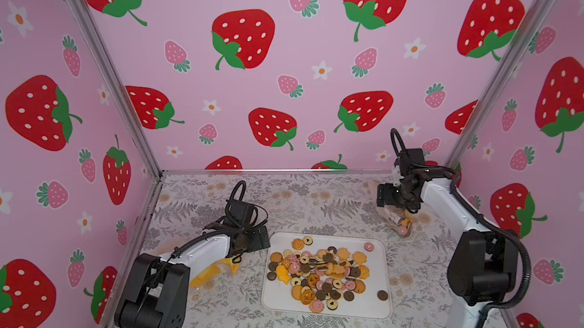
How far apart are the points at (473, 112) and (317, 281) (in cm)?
79.9
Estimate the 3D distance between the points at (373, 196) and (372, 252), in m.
0.255
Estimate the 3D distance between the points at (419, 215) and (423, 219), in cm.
1.9
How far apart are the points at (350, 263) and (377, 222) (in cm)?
20.8
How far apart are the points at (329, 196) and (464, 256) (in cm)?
66.0
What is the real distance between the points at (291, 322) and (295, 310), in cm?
3.4
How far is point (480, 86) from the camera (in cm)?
99.9
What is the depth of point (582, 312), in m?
0.694
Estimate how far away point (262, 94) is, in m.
1.017
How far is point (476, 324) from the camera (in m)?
0.582
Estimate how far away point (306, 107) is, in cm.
106.3
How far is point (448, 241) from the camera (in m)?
1.036
